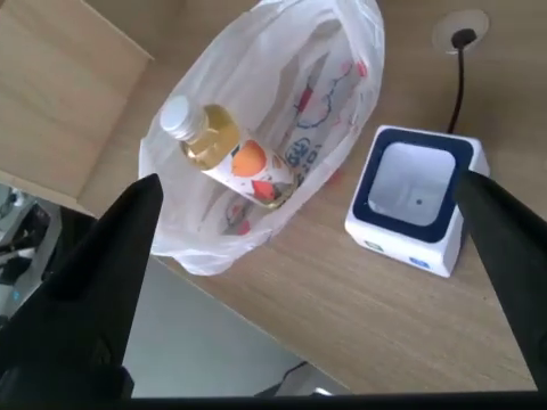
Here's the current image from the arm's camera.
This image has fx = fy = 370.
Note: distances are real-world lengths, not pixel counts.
The direct distance between the point at <495, 355> and the point at <76, 342> works out to 333 millimetres.
The distance between the camera and the point at <367, 22> comes out to 395 millimetres.
The point at <519, 23> and the point at <352, 26> sit about 174 millimetres from each other.
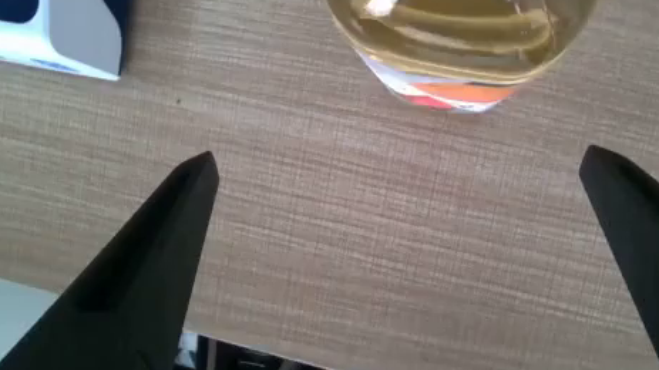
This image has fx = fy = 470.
The direct distance between the point at <434, 117> and the point at <197, 316> works out to 174 millimetres.
The distance between the camera and the point at <197, 316> comes out to 273 millimetres.
The point at <296, 22> and the point at <343, 258> sit about 128 millimetres from each other.
